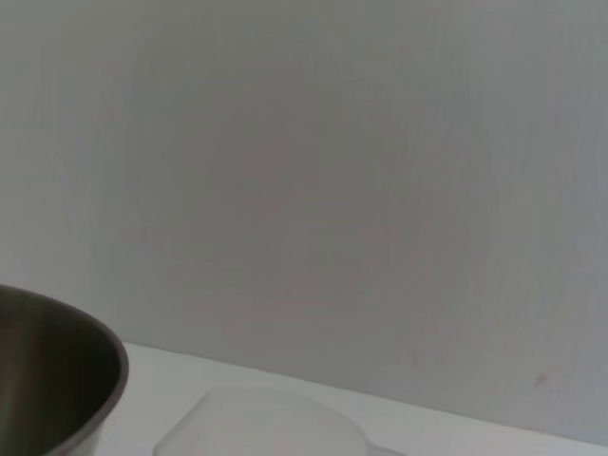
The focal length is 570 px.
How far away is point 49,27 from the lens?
429 millimetres

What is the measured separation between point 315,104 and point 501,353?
216 millimetres

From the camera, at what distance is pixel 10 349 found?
0.24 m

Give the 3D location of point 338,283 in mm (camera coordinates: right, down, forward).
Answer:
(21, 40, 420)

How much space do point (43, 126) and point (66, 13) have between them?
0.284 feet

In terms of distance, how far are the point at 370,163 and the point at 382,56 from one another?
0.233 feet

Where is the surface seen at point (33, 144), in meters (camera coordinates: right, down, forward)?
(-0.215, -0.066, 0.452)

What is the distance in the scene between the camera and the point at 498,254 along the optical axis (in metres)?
0.39

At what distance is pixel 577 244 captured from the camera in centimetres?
38.0

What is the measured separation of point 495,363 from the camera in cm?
40.6

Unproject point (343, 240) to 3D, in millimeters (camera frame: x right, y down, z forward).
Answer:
(24, 8, 413)

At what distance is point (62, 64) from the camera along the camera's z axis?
43.3 cm

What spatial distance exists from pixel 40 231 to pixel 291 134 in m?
0.22

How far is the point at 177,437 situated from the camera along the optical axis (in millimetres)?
357

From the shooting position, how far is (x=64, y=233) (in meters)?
0.46

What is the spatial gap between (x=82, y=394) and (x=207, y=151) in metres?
0.23

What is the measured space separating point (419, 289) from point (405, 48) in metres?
0.16

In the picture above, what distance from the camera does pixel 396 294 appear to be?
0.41 m
